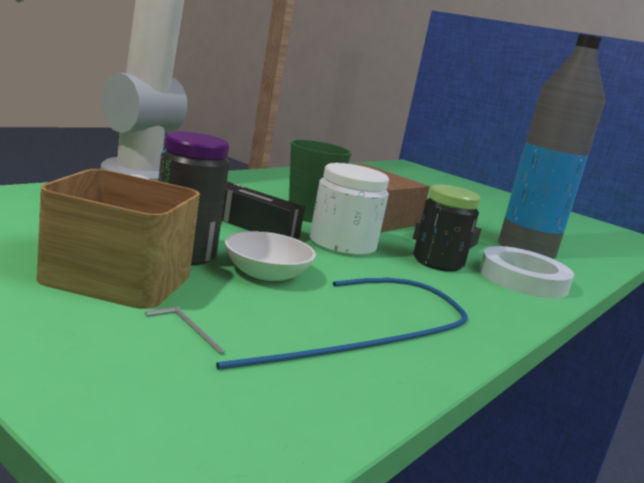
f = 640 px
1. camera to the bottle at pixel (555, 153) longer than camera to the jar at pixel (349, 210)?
Yep.
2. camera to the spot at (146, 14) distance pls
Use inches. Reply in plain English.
Somewhere near 30.7 inches.
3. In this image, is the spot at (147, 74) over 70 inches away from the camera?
Nope.
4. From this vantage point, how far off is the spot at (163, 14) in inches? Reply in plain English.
Roughly 30.8 inches from the viewpoint.
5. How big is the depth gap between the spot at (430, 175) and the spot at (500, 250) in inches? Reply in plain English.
That's about 21.7 inches.
